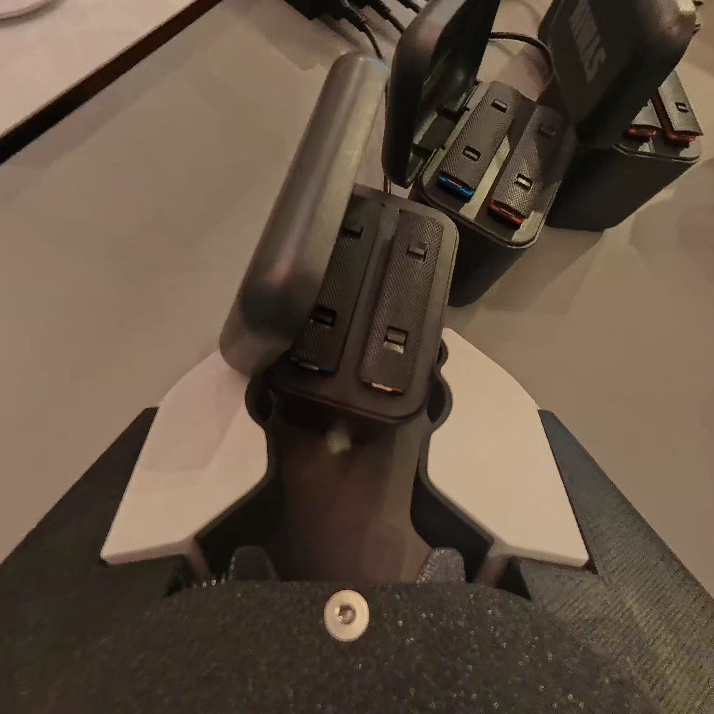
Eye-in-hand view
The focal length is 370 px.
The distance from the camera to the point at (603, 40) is 5 inches.
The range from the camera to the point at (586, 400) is 7 inches.
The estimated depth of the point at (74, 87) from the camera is 7 inches.
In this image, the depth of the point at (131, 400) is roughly 5 inches.
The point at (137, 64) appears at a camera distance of 7 inches.
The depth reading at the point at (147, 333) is 6 inches.
